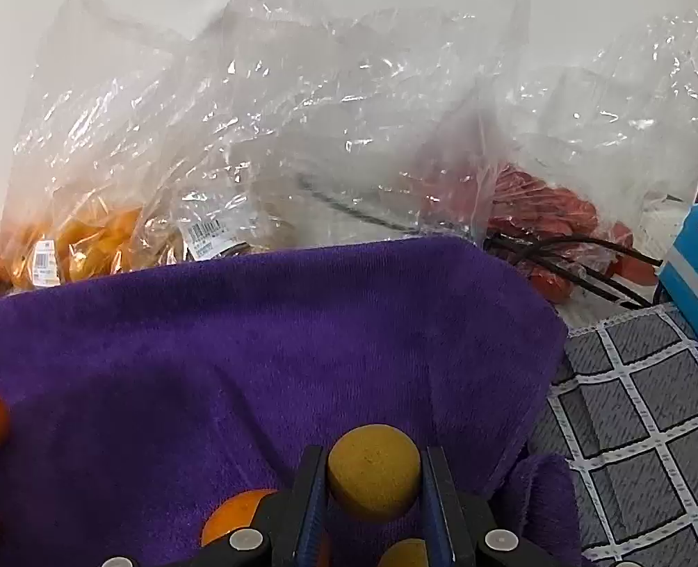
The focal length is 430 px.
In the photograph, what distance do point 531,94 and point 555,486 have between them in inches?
11.31

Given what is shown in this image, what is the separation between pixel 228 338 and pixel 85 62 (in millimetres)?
223

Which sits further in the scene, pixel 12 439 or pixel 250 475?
pixel 12 439

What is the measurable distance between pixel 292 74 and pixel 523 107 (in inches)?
6.98

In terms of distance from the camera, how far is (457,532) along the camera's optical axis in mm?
72

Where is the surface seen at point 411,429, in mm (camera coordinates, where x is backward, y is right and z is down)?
(-162, 25, 57)

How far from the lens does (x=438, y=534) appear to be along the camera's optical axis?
73 millimetres

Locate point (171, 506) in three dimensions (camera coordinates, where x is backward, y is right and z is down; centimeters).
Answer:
(-14.4, -7.3, 8.6)

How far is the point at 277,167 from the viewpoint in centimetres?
22.2

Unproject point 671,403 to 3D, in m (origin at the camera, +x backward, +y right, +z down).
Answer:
(-0.147, 0.144, 0.048)

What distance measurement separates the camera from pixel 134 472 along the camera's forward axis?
6.20 inches

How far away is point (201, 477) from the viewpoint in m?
0.154

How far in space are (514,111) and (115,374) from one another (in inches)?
12.30

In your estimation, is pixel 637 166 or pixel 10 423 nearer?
pixel 10 423

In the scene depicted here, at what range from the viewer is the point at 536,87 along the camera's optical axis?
29.0cm

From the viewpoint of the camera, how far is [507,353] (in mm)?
153

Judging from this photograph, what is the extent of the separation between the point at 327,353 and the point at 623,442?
141 mm

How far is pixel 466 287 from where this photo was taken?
18.7cm

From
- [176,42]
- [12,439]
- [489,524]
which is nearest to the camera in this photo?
[489,524]

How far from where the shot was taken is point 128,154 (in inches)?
10.71

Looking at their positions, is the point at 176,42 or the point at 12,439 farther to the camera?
the point at 176,42

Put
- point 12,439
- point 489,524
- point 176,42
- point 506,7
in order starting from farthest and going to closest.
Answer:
point 176,42
point 12,439
point 506,7
point 489,524

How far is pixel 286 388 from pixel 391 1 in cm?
27.2
